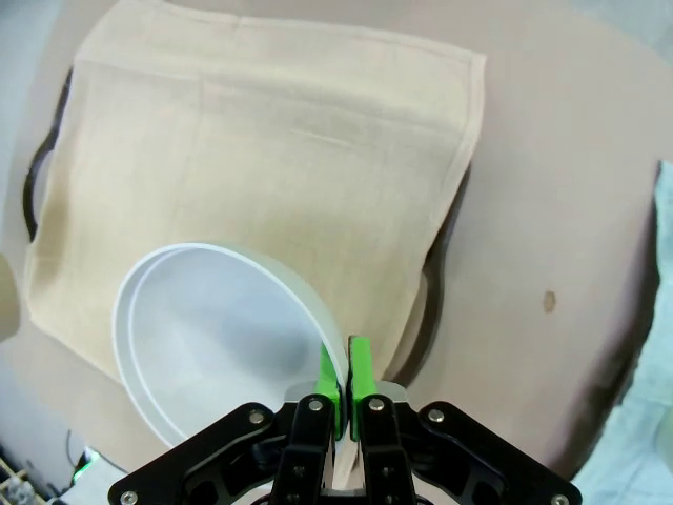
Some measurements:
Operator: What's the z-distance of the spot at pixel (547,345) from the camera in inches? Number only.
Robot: 10.3
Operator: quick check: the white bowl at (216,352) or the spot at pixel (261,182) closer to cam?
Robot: white bowl at (216,352)
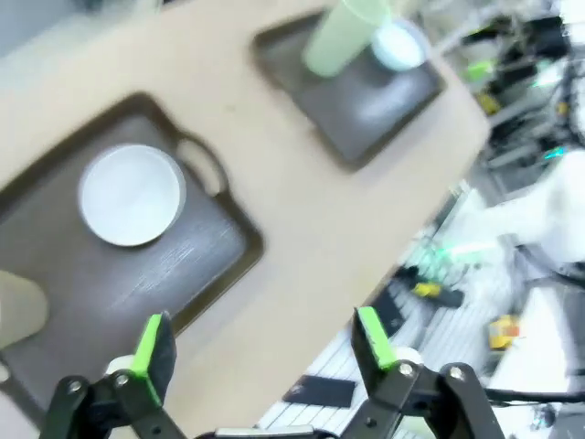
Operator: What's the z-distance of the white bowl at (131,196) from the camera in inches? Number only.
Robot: 14.0
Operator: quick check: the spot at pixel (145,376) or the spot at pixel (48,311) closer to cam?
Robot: spot at pixel (145,376)
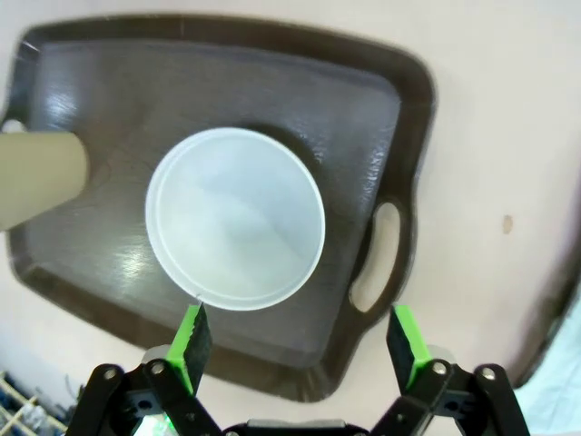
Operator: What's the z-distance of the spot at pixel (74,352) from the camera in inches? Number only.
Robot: 13.5
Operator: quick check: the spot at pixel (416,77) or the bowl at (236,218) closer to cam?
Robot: spot at pixel (416,77)
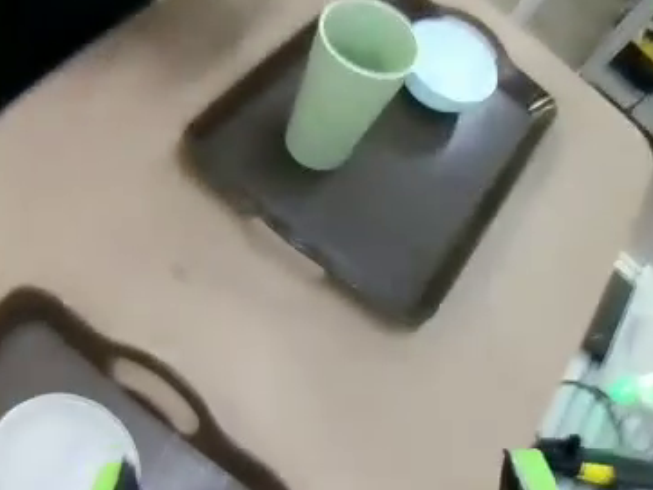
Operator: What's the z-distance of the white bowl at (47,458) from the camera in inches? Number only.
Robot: 16.7
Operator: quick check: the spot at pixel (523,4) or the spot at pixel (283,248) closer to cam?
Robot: spot at pixel (283,248)
